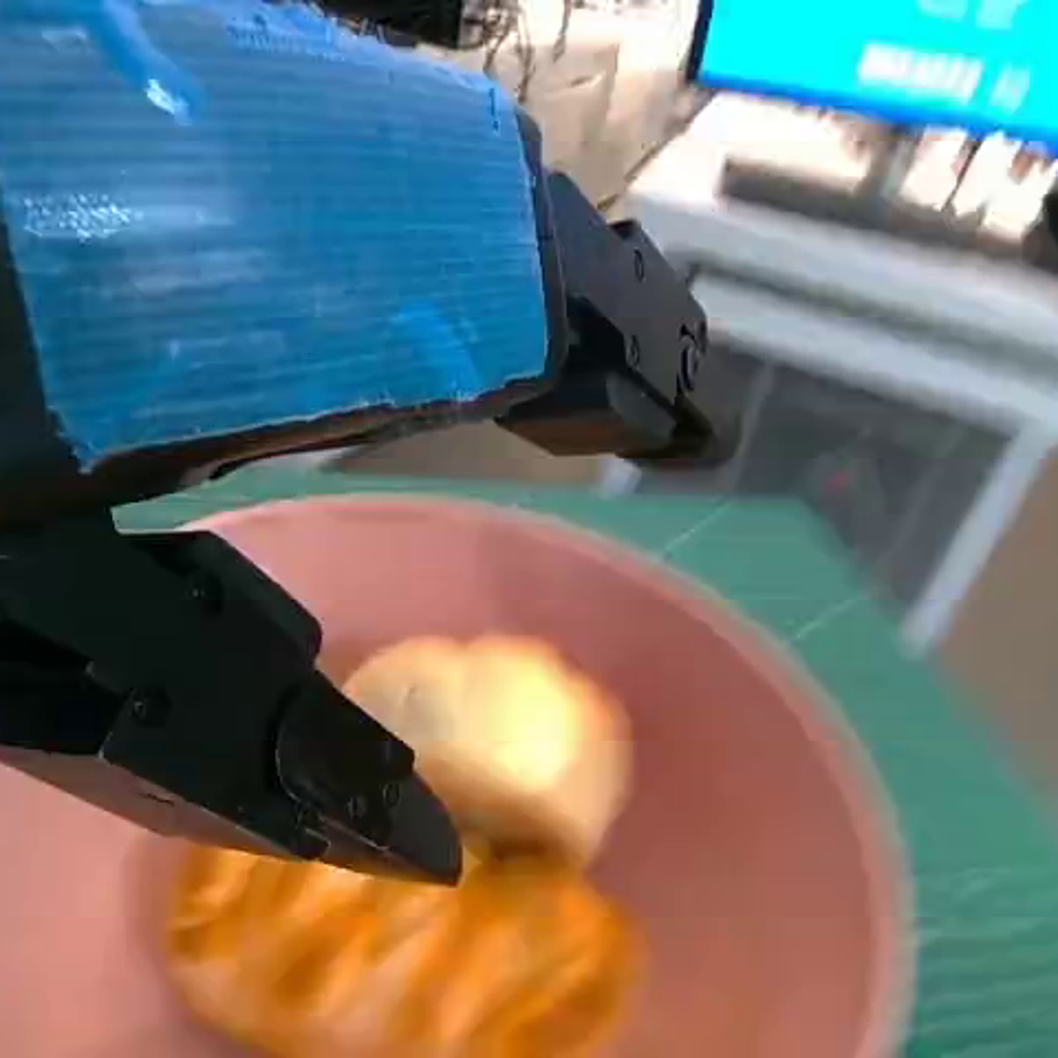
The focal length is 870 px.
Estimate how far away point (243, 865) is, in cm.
20.7
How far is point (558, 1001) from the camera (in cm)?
20.8
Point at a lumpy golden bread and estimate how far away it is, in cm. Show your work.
Pixel: (305, 959)
Endpoints: (168, 951), (633, 963)
Size in pixels = √((633 - 168)² + (963 - 951)²) = 465 px
Real size ≈ 11.4 cm
Depth = focal length · real size / size in pixels = 870 · 11.4 / 465 = 21.3 cm
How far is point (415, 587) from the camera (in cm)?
26.7
